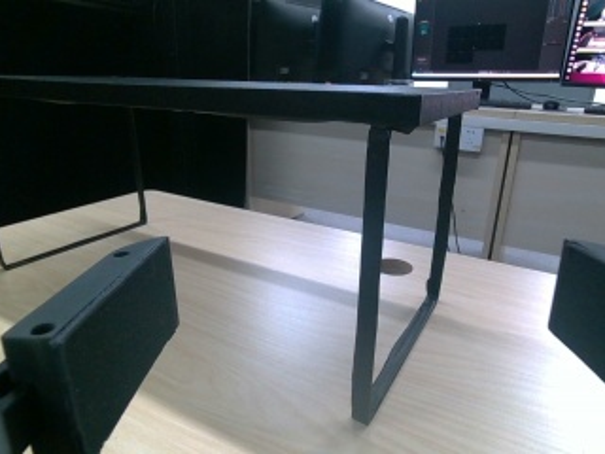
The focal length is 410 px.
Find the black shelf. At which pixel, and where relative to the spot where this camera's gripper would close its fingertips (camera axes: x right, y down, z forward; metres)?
(208, 93), offset (-0.062, -0.074, 0.098)

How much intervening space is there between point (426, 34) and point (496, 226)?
0.646 m

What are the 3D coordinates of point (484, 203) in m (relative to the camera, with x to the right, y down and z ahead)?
(0.573, -0.074, 1.258)

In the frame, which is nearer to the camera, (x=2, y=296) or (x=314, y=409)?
(x=314, y=409)

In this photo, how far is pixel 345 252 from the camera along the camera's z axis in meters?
0.438

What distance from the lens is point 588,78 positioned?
1.078 metres

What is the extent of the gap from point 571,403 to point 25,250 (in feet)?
1.613

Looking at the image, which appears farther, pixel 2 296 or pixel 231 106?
pixel 2 296

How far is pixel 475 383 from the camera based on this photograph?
0.247 metres

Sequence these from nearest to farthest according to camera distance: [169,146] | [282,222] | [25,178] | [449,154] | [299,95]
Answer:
1. [299,95]
2. [449,154]
3. [282,222]
4. [25,178]
5. [169,146]

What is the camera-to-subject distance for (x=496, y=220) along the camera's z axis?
1.245 m

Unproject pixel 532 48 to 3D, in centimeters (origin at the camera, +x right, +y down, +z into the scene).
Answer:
(66.2, -51.5, 114.1)

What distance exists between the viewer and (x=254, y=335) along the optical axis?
29.5 cm

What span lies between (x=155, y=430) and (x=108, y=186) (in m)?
0.969

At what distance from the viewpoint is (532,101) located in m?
1.318

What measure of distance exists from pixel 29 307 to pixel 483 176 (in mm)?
1213

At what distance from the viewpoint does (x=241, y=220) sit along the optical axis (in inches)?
21.15

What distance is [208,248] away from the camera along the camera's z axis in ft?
1.461
